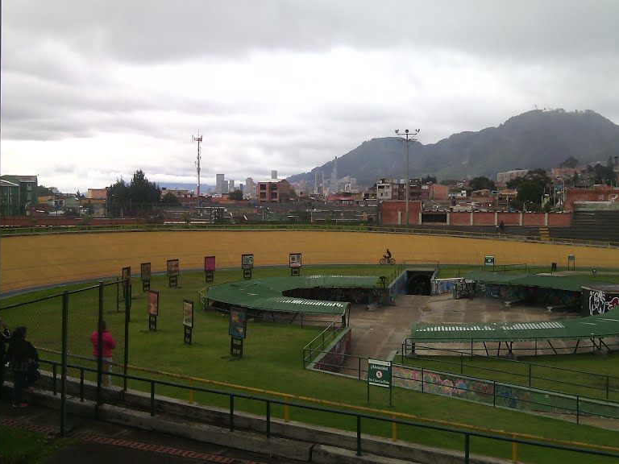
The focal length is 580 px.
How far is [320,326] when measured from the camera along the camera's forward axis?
23.6 m

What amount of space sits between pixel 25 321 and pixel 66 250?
21.7m

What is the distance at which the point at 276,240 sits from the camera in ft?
160

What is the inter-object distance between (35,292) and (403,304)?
20207 millimetres

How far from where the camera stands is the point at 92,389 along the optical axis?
420 inches

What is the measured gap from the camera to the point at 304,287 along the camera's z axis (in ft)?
99.7

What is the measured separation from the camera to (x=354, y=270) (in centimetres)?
4352

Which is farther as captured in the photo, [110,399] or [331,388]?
[331,388]

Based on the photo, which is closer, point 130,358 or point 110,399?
point 110,399

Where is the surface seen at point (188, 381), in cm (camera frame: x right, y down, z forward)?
(-272, 336, 1310)

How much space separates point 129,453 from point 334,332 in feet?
42.1

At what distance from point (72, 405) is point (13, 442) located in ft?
5.66

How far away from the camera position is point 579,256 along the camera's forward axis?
45990mm

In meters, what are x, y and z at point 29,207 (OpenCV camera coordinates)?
(-24.84, -2.18, 51.98)

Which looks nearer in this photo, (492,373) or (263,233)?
(492,373)

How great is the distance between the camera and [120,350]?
58.1 ft

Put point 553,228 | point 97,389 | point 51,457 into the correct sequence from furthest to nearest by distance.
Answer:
point 553,228 > point 97,389 > point 51,457

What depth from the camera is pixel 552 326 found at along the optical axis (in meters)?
20.7

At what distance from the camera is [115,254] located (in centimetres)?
4112

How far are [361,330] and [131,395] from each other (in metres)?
15.9

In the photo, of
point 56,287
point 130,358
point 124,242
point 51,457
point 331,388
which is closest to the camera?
point 51,457

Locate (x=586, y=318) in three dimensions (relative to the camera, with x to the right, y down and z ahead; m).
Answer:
(10.47, 3.28, 21.84)

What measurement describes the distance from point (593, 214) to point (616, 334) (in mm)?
45302
